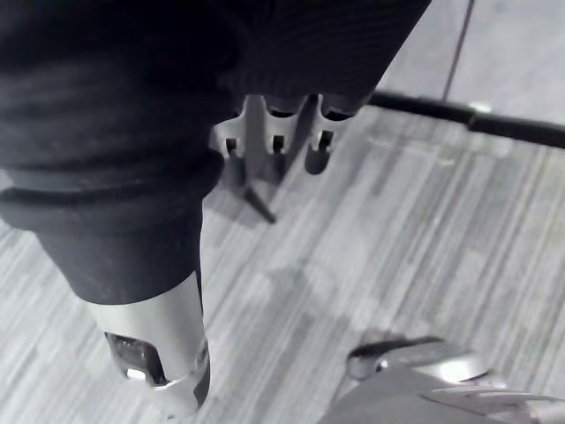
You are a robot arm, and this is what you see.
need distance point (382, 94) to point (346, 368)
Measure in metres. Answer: Straight line: 0.691 m.
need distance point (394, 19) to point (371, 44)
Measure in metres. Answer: Straight line: 0.009 m.
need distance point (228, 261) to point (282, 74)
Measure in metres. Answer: Straight line: 0.673 m.
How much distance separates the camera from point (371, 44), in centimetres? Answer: Estimated at 6.7 cm.
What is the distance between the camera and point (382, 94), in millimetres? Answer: The camera is 728 mm from point (382, 94).
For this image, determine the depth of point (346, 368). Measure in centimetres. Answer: Looks like 54.6 cm.
